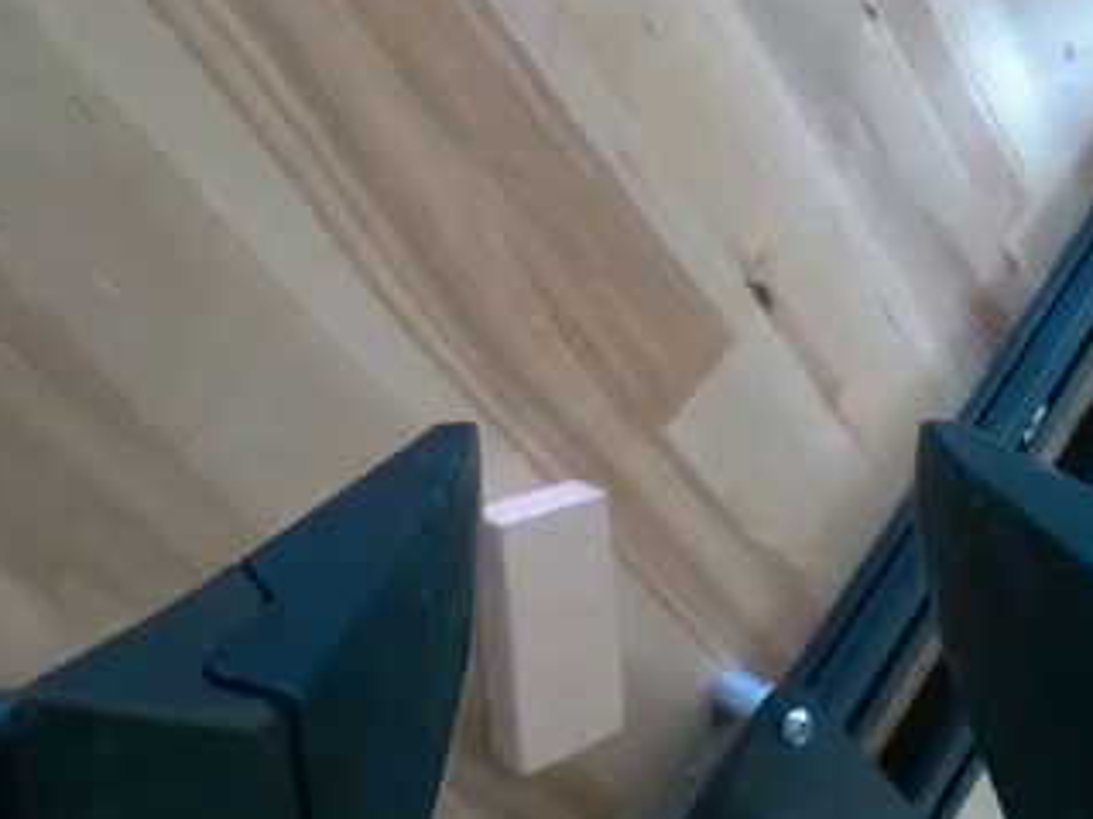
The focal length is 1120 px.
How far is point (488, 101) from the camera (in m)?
0.258
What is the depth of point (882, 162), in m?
0.341
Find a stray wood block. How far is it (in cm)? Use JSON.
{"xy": [543, 625], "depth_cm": 25.6}
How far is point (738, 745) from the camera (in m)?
0.288
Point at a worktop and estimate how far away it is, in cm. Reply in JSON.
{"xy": [176, 173], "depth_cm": 21.8}
